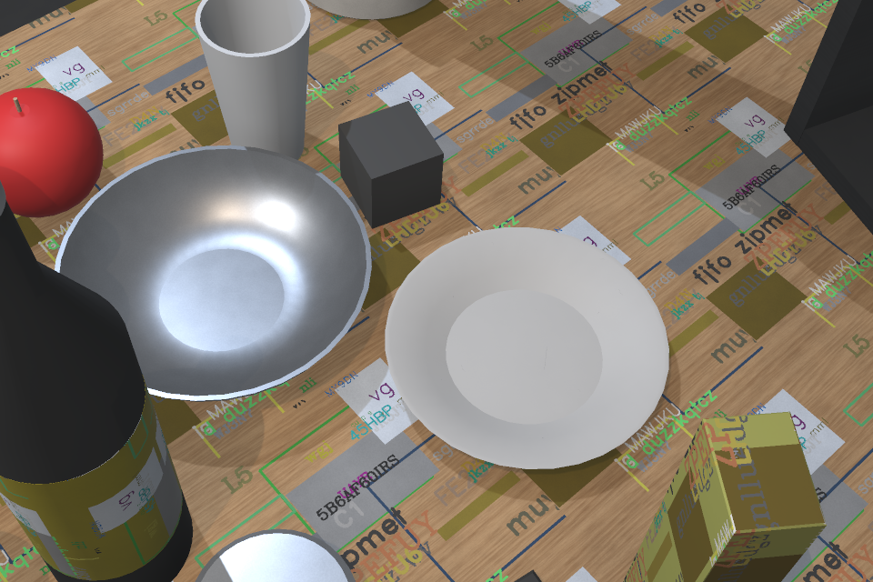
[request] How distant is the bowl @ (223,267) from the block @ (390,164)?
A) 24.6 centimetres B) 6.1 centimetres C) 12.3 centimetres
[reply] C) 12.3 centimetres
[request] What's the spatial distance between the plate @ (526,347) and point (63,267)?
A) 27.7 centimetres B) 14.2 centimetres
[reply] A) 27.7 centimetres
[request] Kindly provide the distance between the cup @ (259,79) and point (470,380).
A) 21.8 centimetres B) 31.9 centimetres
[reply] A) 21.8 centimetres
